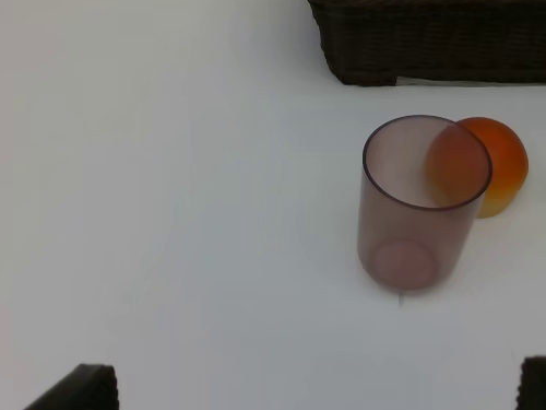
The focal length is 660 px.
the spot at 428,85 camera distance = 53.4 cm
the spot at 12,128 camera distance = 52.2 cm
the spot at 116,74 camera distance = 55.3 cm
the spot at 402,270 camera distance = 39.6 cm
